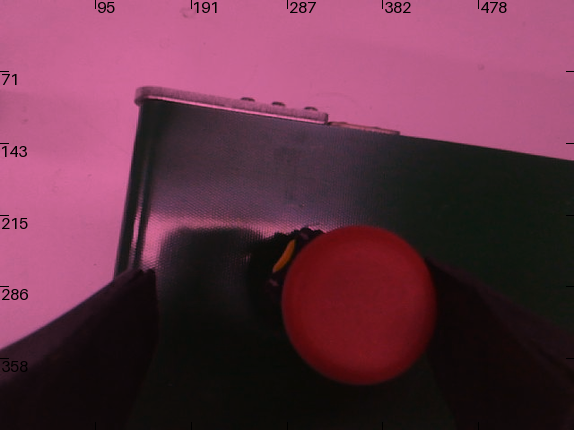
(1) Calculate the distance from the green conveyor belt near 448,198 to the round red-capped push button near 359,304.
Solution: 4 inches.
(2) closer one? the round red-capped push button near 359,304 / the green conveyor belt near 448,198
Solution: The round red-capped push button.
